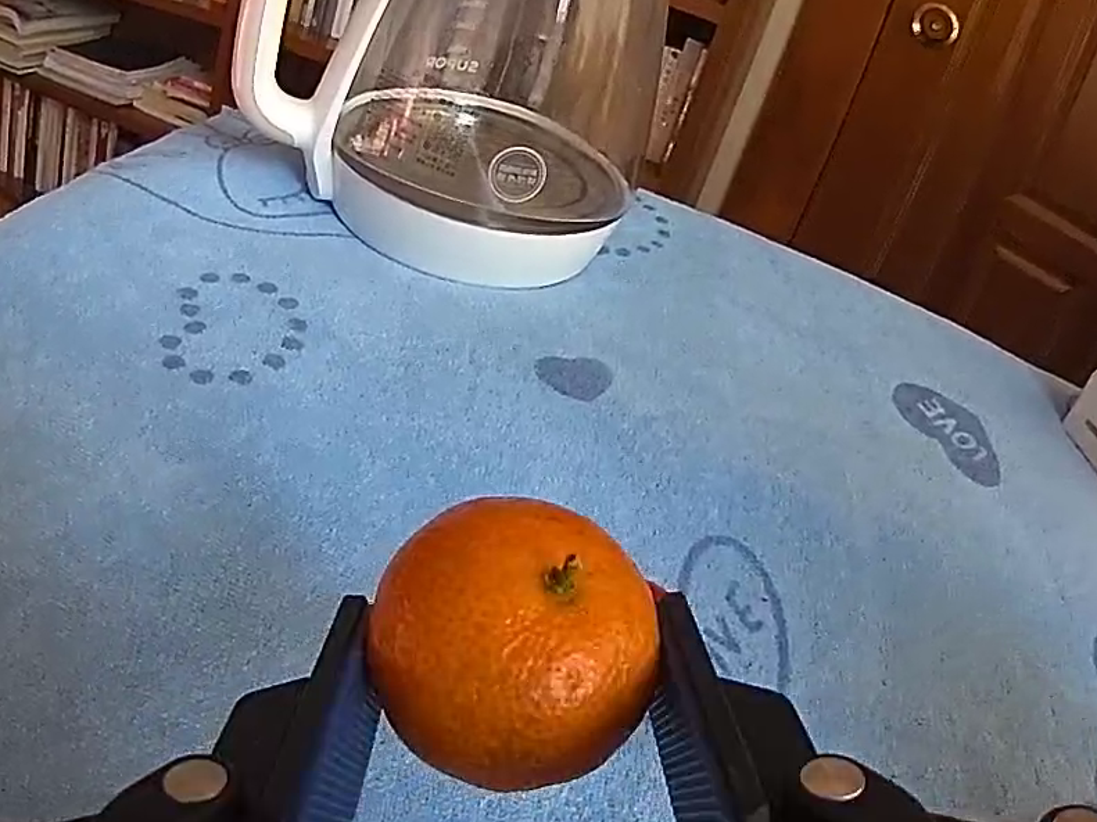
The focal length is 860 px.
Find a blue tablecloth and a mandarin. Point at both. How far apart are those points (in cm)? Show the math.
Blue tablecloth: pixel (107, 481), depth ≈ 22.0 cm
Mandarin: pixel (512, 643), depth ≈ 9.7 cm
Offset across the image ≈ 11.3 cm
Depth offset = 22.0 − 9.7 = 12.3 cm
Total distance = √(offset across the image² + depth offset²) = √(11.3² + 12.3²) = 16.7 cm
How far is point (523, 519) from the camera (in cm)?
11.0
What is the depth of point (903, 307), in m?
0.52
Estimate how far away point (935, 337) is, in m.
0.49
